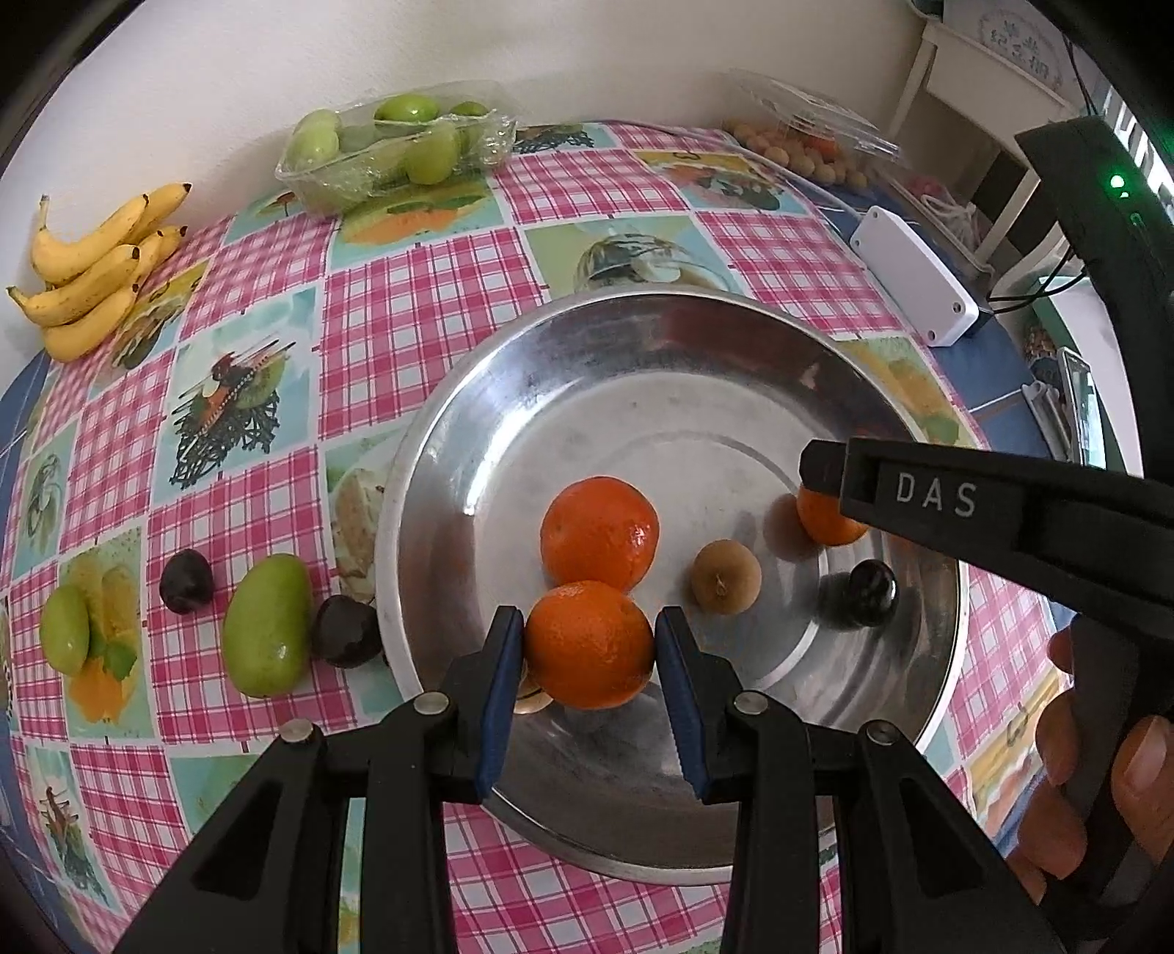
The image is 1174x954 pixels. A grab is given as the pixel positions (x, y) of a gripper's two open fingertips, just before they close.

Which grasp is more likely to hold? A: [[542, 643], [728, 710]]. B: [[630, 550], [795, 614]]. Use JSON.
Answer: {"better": "B", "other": "misses"}

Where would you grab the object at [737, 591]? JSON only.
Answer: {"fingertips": [[685, 527], [750, 639]]}

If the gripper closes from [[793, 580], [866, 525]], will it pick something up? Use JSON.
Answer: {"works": false, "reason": "misses"}

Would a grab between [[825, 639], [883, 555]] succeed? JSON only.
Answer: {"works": true}

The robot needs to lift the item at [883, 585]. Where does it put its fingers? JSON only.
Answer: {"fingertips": [[840, 548], [880, 644]]}

